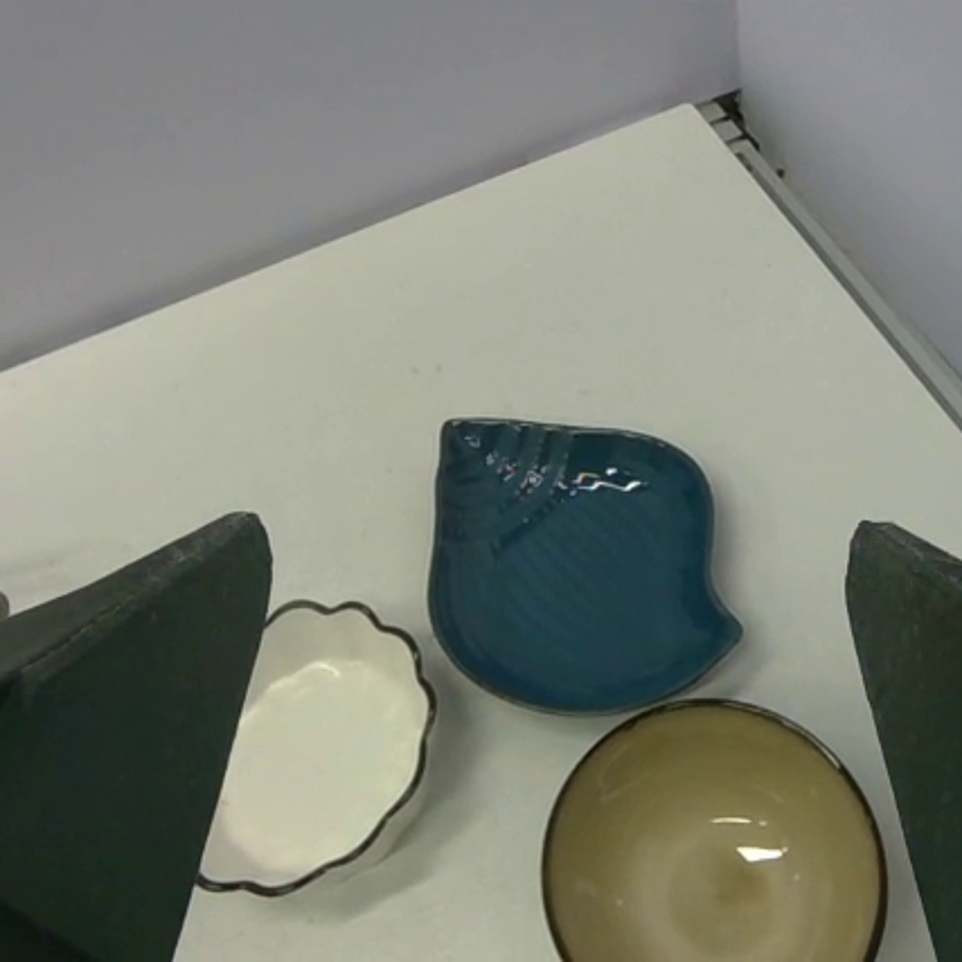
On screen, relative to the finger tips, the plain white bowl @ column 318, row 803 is lower.
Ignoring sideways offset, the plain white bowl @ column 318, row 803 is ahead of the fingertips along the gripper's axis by 3.2 inches.
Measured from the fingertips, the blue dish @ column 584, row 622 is 14.1 inches away.
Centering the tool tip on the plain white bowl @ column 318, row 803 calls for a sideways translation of 4.8 inches to the left.
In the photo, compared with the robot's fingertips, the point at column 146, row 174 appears higher.
